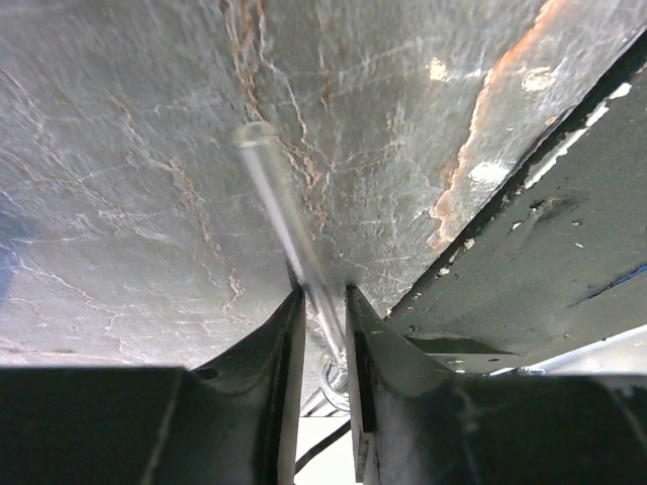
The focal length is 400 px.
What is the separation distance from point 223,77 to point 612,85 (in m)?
0.066

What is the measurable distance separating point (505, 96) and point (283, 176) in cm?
4.6

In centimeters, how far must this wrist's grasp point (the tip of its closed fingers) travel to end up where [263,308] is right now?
2.9

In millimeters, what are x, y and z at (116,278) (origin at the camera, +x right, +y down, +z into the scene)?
(-71, 11, 132)

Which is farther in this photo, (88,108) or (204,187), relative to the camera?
(204,187)

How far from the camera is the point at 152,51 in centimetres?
6.0

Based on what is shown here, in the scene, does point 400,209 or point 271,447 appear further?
point 400,209

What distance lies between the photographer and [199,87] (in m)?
0.066

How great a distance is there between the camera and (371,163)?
0.084 meters

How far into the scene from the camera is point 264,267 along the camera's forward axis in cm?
12.8

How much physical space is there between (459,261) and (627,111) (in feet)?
0.202

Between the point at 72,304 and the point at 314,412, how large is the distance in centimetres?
41.4

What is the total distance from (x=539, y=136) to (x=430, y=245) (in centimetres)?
4.6

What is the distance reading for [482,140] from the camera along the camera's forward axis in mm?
79

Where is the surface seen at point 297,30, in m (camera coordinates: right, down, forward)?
(-0.005, -0.031, 0.058)

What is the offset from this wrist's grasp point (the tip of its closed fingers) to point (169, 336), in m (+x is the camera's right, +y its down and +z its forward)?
(-0.077, 0.027, 0.046)

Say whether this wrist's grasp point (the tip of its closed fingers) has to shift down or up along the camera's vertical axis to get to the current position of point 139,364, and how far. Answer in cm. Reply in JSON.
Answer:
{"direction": "down", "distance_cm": 5.6}

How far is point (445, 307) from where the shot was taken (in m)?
0.161

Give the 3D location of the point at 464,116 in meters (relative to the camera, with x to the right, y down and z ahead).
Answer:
(0.025, -0.024, 0.073)

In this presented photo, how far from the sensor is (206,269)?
12.8 centimetres

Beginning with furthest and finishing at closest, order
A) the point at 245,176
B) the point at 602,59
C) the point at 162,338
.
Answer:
1. the point at 162,338
2. the point at 245,176
3. the point at 602,59

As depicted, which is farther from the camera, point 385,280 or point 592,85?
point 385,280

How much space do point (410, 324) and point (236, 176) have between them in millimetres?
122

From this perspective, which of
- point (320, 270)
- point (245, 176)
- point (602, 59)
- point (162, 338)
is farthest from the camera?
point (162, 338)

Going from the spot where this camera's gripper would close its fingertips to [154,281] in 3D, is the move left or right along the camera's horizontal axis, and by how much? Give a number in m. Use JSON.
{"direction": "left", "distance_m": 0.058}

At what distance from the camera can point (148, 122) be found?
7.3 cm

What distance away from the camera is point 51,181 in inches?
3.42
